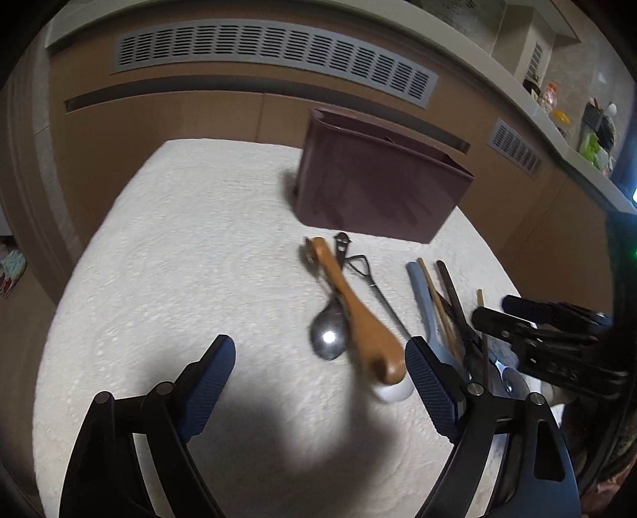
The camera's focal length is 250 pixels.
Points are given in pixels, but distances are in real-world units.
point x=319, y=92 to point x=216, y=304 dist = 0.38 m
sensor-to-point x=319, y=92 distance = 0.34 m
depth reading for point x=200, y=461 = 0.09 m
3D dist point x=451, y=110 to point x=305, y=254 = 0.44 m
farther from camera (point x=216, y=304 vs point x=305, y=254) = Point x=305, y=254
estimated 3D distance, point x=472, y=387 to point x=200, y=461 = 0.14 m
